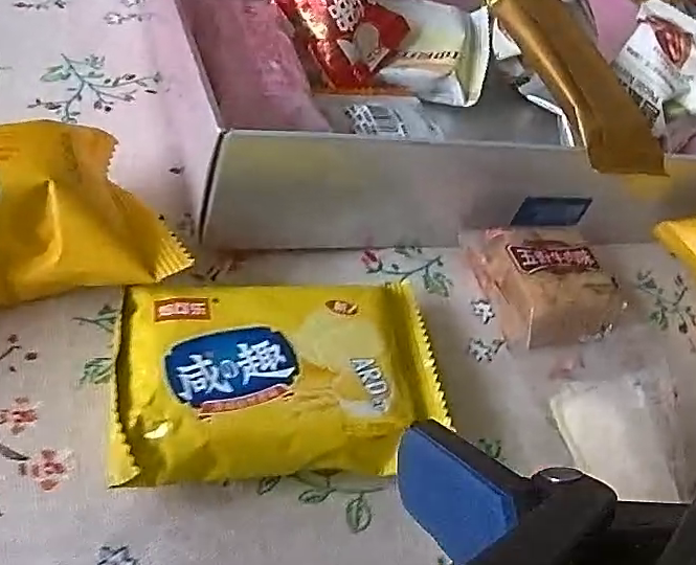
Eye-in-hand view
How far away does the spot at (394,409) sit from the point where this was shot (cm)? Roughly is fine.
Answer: 20 centimetres
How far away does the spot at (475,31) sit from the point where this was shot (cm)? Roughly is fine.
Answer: 34 centimetres
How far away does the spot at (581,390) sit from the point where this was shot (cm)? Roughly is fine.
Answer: 22 centimetres
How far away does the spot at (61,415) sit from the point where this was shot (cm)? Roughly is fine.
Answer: 19 centimetres
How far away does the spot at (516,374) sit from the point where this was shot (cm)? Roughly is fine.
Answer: 24 centimetres
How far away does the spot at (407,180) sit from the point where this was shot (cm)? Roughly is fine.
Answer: 24 centimetres
